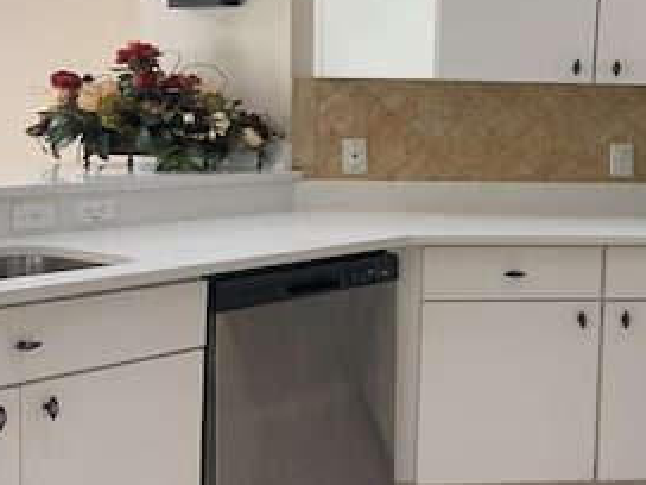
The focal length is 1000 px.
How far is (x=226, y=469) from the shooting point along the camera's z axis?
2445 mm

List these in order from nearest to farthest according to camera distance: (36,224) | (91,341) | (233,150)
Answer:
(91,341)
(36,224)
(233,150)

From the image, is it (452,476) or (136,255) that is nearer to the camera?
(136,255)

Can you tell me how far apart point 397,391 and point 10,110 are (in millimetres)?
4270

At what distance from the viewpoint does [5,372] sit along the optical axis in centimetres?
203

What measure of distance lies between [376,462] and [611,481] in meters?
0.74

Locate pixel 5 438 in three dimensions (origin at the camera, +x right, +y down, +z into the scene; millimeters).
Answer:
(-608, 377, 2050)

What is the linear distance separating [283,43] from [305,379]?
1.20 meters

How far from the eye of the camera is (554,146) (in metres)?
3.36

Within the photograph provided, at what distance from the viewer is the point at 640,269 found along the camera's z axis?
2836 mm

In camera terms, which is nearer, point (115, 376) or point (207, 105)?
point (115, 376)

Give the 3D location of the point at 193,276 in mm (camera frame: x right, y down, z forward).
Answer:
(-288, 76, 2319)

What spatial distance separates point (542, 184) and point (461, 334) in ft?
2.52

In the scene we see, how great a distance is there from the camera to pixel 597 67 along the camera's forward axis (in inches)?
117

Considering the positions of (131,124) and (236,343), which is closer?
(236,343)

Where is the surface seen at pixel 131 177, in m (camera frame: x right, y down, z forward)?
(-0.54, -0.19, 2.91)

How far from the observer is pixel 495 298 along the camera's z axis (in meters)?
2.84

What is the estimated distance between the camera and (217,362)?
2.39 metres

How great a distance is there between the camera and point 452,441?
290 cm

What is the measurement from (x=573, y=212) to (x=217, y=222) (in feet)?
3.97

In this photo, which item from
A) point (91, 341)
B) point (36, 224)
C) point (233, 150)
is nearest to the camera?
point (91, 341)

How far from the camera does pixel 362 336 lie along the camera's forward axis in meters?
2.71

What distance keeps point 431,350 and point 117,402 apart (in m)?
0.97
